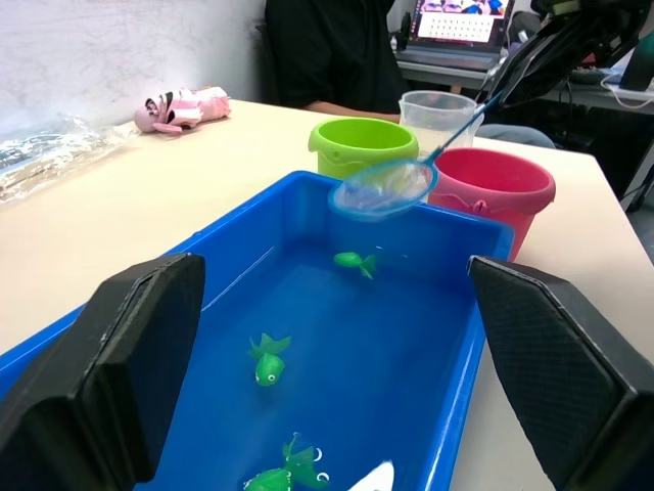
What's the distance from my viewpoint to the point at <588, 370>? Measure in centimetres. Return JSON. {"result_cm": 6.1}
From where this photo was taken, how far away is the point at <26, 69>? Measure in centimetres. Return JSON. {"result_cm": 57.3}
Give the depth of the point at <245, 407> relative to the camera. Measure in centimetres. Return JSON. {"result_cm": 23.7}
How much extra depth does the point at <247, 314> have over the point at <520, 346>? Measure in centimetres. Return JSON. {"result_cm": 22.6}
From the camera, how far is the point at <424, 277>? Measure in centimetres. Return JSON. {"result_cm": 33.5}
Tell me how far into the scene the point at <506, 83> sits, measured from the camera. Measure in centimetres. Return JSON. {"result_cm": 30.5}
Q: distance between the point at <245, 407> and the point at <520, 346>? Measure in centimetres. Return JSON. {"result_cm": 19.5}
